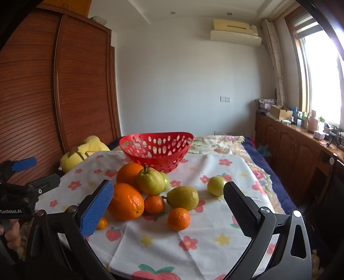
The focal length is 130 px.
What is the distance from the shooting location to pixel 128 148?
448mm

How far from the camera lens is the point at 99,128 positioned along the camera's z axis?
1.182m

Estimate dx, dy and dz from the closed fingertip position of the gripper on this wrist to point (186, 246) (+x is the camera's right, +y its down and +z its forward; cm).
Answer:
(3.0, 14.7, 5.0)

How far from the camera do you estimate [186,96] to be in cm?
206.1

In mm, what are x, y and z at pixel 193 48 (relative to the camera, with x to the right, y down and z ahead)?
(408, -1516, 1735)

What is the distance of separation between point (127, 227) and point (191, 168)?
280mm

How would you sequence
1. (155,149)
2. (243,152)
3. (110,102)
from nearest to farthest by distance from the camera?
(155,149), (243,152), (110,102)

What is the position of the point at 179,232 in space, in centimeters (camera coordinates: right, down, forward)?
(2.2, 17.3, 21.0)

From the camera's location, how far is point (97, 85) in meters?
1.074

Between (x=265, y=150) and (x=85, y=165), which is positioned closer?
(x=85, y=165)

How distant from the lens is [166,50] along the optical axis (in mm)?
1829

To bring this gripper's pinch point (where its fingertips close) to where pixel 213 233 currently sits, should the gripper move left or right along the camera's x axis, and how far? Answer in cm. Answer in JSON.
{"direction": "right", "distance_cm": 8.4}

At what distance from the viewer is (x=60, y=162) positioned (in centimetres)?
73.4

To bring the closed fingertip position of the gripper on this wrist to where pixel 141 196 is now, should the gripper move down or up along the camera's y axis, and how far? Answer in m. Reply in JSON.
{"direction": "down", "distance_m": 0.072}

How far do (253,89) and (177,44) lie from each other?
4.837 ft

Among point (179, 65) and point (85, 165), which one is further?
point (179, 65)

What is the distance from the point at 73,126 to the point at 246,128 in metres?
2.415

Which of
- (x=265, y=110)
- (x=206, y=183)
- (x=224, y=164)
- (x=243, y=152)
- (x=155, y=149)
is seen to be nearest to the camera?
(x=206, y=183)

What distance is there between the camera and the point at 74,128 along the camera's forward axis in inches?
33.64

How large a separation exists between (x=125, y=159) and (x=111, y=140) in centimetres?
100.1

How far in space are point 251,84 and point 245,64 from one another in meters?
0.356

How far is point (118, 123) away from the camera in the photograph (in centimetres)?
241.1

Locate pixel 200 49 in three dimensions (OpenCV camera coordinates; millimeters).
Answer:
(518, -1506, 1716)

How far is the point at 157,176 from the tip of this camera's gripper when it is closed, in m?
0.137

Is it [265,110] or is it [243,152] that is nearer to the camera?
[243,152]

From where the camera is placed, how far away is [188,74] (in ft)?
6.311

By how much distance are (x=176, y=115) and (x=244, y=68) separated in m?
1.467
